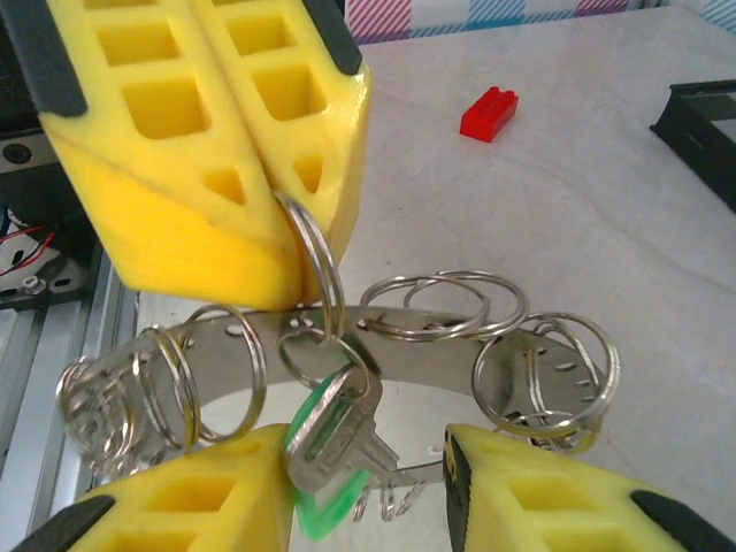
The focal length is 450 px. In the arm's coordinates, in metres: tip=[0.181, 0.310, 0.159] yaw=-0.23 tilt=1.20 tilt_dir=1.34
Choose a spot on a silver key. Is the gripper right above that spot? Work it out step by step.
Silver key: at (336, 439)
Going straight down, the gripper lands at: (369, 447)
Offset right in the picture ≈ -0.006 m
Offset up in the picture ≈ 0.000 m
Picture right, in the arm's axes = (cos(yaw), sin(yaw)) = (cos(-0.23), sin(-0.23)) = (0.974, -0.228)
Picture up, in the arm's axes = (-sin(yaw), cos(yaw)) = (0.228, 0.974)
Move = offset right × picture right + offset up × picture up = -0.006 × (0.974, -0.228) + 0.000 × (0.228, 0.974) = (-0.006, 0.001) m
Target = tip + move = (0.181, 0.310) + (-0.006, 0.001) = (0.175, 0.311) m
Distance to move = √((-0.006)² + 0.001²) = 0.006 m
Lined up (within 0.02 m)? 0.006 < 0.02, so yes
